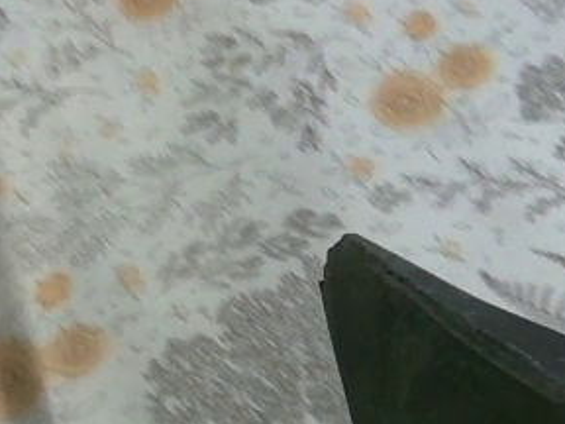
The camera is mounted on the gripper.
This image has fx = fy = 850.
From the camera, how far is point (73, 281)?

about 48.1 centimeters

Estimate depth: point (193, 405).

about 45.4 centimeters

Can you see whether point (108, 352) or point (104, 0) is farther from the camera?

point (104, 0)

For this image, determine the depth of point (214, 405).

about 45.4 centimeters

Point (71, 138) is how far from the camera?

about 51.9 centimeters

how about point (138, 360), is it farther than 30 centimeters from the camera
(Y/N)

Y

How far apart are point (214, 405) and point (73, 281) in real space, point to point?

about 10.6 centimeters

